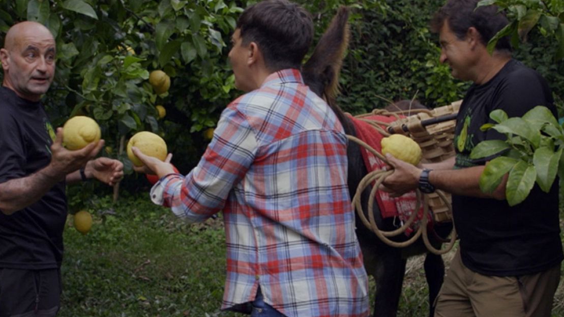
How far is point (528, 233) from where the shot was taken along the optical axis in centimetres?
322

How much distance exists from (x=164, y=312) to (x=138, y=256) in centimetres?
138

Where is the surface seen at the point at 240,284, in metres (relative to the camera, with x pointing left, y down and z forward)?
(0.14, 0.41, 2.60)

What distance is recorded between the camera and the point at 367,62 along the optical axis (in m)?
9.94

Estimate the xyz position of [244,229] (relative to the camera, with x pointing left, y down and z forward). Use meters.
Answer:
(0.12, 0.23, 2.62)

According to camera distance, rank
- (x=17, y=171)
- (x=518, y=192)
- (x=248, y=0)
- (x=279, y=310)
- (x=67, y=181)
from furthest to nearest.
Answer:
1. (x=248, y=0)
2. (x=67, y=181)
3. (x=17, y=171)
4. (x=279, y=310)
5. (x=518, y=192)

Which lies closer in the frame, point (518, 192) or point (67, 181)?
point (518, 192)

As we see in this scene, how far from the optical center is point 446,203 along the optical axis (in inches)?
159

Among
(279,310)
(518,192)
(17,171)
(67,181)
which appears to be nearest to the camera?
(518,192)

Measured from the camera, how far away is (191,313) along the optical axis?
217 inches

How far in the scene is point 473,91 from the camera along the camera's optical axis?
344 cm

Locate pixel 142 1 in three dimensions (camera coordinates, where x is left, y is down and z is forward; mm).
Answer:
(656, -735, 3735)

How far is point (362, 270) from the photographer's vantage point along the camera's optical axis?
9.08 feet

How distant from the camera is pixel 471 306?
3.48m

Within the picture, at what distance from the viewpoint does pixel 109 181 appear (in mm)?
3340

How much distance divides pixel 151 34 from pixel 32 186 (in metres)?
3.12

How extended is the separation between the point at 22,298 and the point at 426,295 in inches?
131

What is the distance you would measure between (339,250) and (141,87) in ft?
6.07

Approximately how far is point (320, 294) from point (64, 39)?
2173 mm

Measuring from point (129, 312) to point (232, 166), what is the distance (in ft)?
10.7

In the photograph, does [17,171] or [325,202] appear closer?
[325,202]

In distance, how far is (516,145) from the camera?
2.27m

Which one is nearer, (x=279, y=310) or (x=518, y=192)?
(x=518, y=192)
